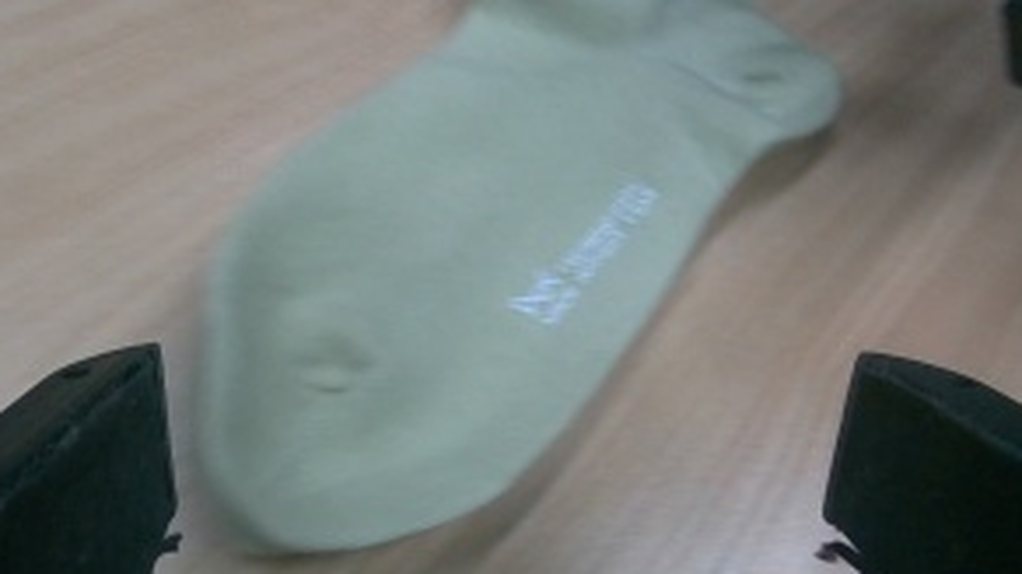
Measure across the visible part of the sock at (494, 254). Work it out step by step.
Real size: about 8.0 cm
Opposite edges: (345, 116), (613, 363)
Apparent size = sqrt((613 - 345)^2 + (363 - 116)^2) = 364 px
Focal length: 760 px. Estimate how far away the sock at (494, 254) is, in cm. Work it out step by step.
Distance = focal length * real size / apparent size = 760 * 8.0 / 364 = 16.7 cm
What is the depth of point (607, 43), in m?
0.188
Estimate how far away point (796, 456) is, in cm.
15.8
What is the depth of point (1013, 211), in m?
0.199
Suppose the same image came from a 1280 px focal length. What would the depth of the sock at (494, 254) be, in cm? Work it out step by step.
Distance = focal length * real size / apparent size = 1280 * 8.0 / 364 = 28.1 cm
